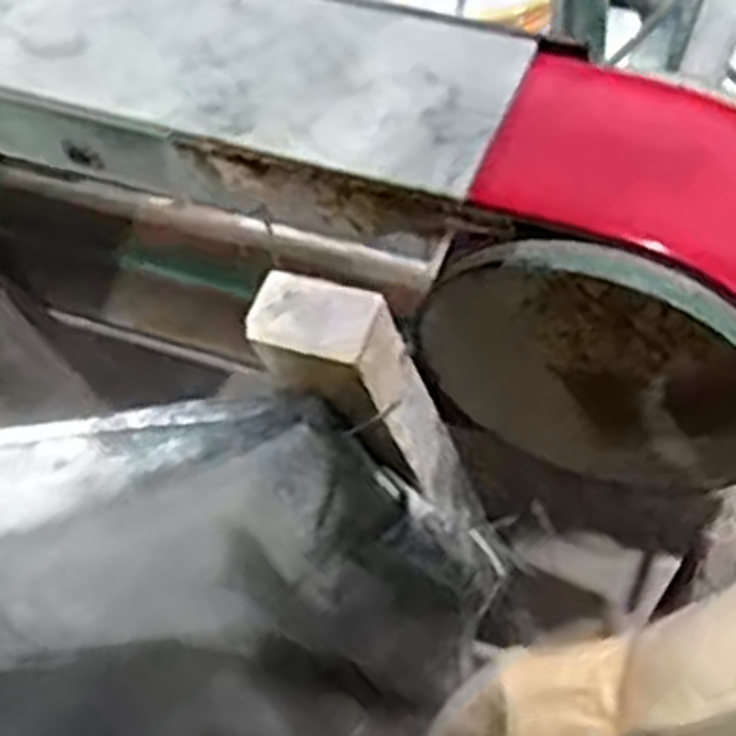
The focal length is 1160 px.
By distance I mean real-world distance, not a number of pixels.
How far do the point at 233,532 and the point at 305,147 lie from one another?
32.9 cm

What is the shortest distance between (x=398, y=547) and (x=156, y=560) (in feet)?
0.650

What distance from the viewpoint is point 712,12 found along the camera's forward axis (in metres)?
0.965

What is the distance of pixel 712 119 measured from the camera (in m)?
0.737

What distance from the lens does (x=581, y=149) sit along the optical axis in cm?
72.4

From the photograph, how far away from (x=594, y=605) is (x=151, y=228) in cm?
68.7

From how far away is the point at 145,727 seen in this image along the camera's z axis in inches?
48.59

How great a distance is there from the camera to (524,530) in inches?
54.60

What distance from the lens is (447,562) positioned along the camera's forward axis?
892 millimetres

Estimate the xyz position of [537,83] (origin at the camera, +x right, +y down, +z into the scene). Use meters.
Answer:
(0.111, -0.186, 0.742)

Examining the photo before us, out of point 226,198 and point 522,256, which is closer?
point 522,256

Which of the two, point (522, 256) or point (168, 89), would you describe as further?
point (168, 89)

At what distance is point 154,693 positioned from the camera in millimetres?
1185

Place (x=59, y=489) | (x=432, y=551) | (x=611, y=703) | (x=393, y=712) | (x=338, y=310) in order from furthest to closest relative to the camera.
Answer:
1. (x=393, y=712)
2. (x=432, y=551)
3. (x=59, y=489)
4. (x=338, y=310)
5. (x=611, y=703)

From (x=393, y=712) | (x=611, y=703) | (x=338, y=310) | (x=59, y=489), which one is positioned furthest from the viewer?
(x=393, y=712)

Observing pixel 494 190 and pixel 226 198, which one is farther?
pixel 226 198

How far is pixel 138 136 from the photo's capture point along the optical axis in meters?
0.783

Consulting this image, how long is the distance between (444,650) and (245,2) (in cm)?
56.9

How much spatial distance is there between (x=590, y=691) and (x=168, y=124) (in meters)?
0.454

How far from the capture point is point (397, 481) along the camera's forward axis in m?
0.811

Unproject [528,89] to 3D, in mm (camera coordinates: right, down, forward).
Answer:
(105, -182, 742)

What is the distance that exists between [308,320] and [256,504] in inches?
8.56

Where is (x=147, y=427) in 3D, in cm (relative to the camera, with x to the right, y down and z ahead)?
(-13.9, 3.7, 75.8)
